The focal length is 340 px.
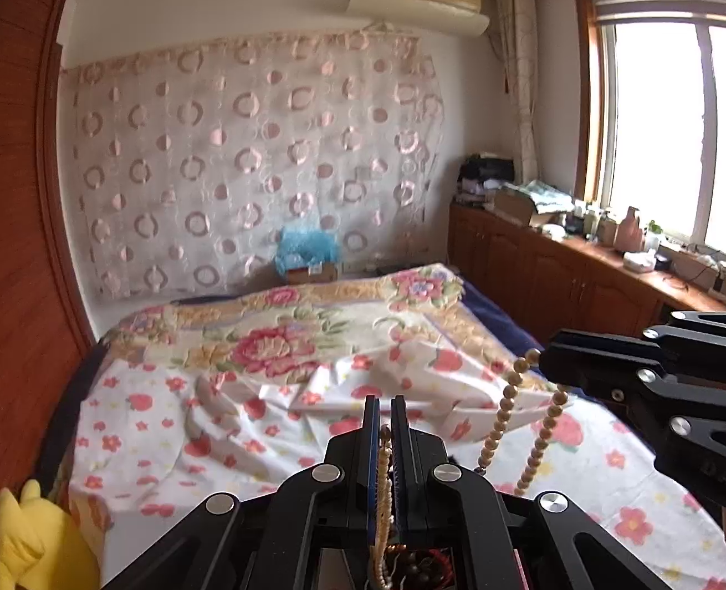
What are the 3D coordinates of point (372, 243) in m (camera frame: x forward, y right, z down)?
(2.138, 0.059, -0.323)

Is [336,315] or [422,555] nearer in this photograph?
[422,555]

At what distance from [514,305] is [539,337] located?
0.820 feet

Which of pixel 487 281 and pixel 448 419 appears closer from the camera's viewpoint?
pixel 448 419

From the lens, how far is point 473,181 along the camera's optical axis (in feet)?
6.655

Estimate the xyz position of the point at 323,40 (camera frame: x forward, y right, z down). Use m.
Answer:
(1.556, -0.253, -1.473)

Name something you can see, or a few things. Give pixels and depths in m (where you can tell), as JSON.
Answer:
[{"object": "necklace", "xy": [383, 477]}, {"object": "white flowered sheet", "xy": [220, 432], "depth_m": 0.680}, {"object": "floral quilt", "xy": [286, 344], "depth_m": 1.076}, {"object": "yellow plush toy", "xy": [37, 560]}, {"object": "cluttered wooden counter", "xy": [597, 271], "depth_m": 1.197}]

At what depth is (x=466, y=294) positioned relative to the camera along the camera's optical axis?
53.37 inches

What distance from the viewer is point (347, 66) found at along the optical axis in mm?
1659

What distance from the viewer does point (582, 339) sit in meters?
0.124

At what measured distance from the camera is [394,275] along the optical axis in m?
1.478

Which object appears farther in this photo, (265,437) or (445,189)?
(445,189)

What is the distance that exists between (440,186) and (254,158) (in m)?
1.185

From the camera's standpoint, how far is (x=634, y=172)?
1.361m

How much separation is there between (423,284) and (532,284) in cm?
63.8

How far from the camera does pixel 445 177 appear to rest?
2119 millimetres

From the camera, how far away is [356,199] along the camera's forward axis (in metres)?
2.022

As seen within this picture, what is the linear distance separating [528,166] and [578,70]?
0.735 m
